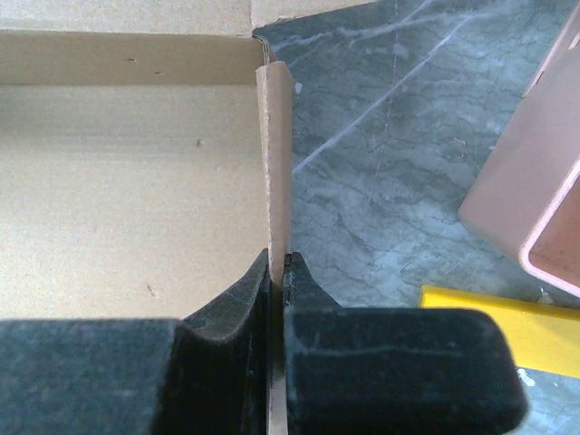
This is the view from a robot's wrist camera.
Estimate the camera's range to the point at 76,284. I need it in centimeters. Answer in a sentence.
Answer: From the lens, the point at 76,284 is about 19.0 cm away.
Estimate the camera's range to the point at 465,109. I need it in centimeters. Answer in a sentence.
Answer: From the lens, the point at 465,109 is about 17.2 cm away.
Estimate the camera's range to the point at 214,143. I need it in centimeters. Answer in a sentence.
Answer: From the lens, the point at 214,143 is about 17.1 cm away.
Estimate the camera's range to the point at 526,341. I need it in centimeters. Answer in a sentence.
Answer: From the lens, the point at 526,341 is about 16.5 cm away.
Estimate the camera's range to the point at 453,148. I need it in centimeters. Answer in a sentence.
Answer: From the lens, the point at 453,148 is about 17.5 cm away.
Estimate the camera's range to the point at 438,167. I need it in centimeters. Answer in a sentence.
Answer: From the lens, the point at 438,167 is about 17.8 cm away.
